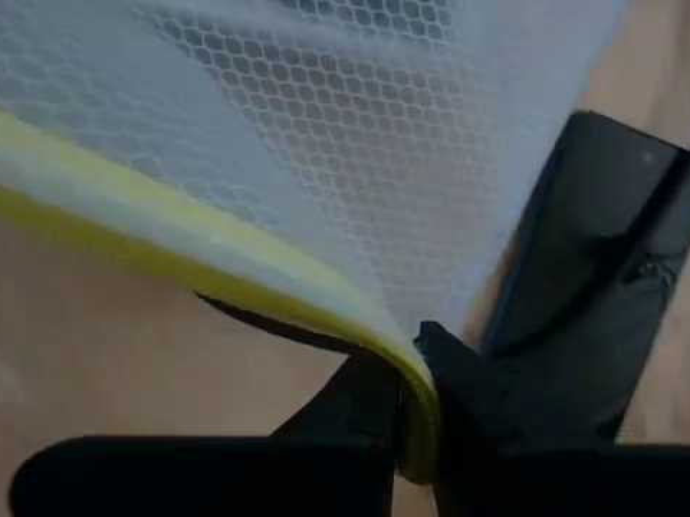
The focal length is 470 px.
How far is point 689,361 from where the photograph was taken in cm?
19.6

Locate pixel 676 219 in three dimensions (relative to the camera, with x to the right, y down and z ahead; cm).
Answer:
(12.7, -1.5, 17.3)

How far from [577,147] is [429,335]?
0.11m

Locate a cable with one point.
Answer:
(677,174)

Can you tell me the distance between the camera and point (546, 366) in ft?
0.55

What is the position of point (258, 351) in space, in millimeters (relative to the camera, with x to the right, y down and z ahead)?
(-28, 30, 152)

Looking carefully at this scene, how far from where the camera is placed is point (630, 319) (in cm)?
17.5

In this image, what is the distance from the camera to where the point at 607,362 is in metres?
0.18

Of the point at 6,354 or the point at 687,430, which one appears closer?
the point at 6,354

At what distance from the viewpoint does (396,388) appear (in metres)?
0.07

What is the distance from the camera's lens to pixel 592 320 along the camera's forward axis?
0.557 ft

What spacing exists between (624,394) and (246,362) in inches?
5.79

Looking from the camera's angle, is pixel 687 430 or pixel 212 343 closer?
pixel 212 343

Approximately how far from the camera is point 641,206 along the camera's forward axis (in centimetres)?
16.8

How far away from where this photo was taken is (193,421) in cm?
15.1

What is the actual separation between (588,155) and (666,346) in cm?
9.4

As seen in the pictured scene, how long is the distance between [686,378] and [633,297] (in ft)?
0.20
